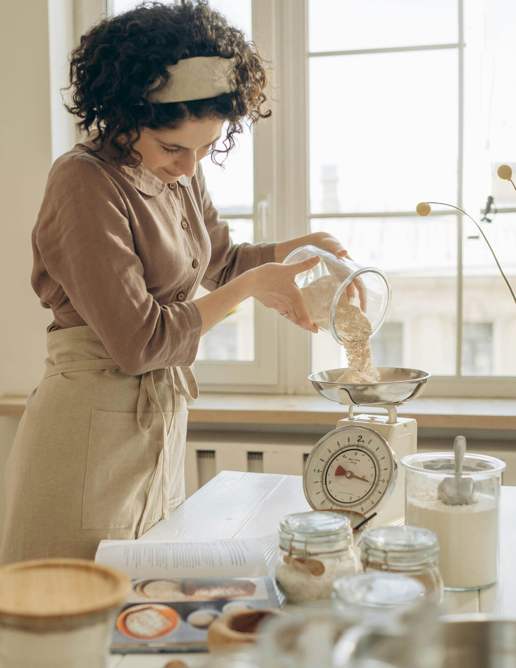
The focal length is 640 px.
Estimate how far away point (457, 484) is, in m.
0.882
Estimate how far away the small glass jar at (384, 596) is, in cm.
64.6
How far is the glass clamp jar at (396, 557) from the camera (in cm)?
73.6
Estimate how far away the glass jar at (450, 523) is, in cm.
87.8
